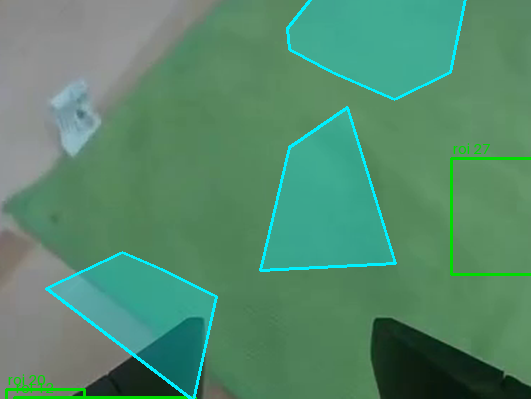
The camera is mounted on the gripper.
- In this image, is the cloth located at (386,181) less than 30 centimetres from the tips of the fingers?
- yep
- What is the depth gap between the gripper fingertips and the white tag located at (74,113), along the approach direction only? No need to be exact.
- 13 centimetres
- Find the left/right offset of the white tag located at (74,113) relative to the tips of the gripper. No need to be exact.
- left by 9 centimetres
